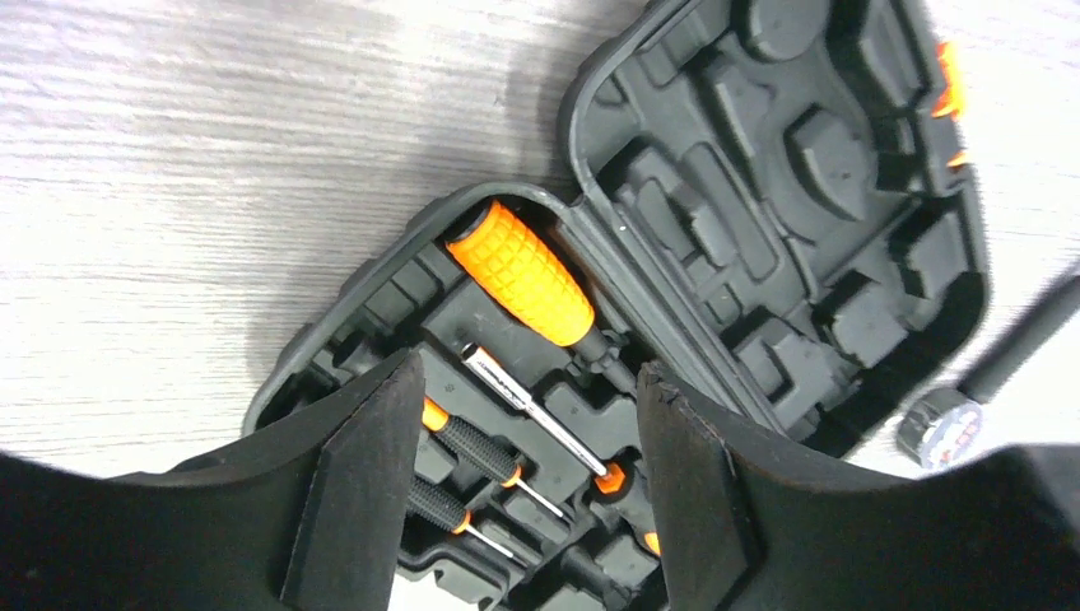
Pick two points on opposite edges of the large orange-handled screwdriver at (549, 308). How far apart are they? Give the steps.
True size ≈ 2.3 cm
Edges: (531, 327), (575, 283)
Size in the image = sqrt((575 - 531)^2 + (327 - 283)^2) = 62 px
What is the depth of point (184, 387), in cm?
19.9
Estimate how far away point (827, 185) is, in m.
0.237
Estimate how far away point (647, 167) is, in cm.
20.9
